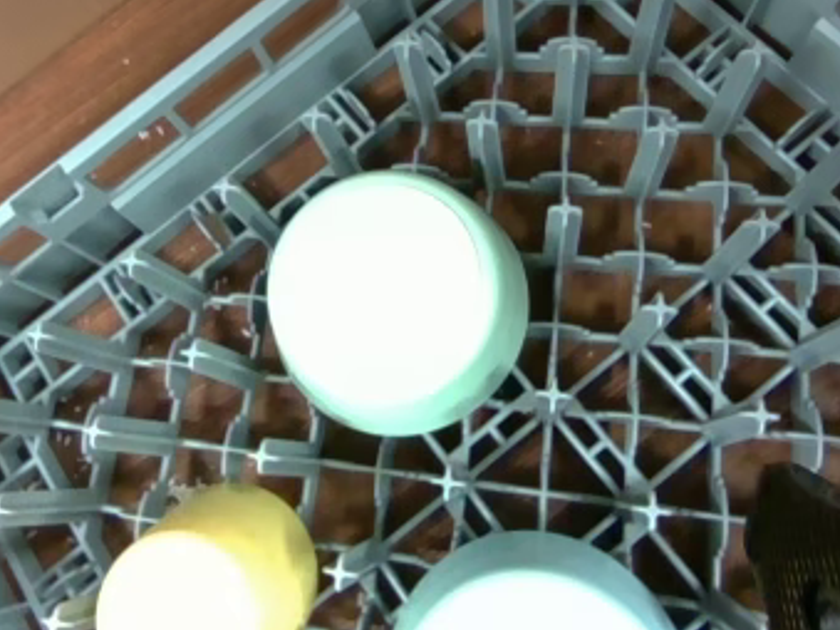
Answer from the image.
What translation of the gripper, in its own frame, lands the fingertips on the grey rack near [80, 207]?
left: 143 millimetres / down: 94 millimetres / forward: 285 millimetres
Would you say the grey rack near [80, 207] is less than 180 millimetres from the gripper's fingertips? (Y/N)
N
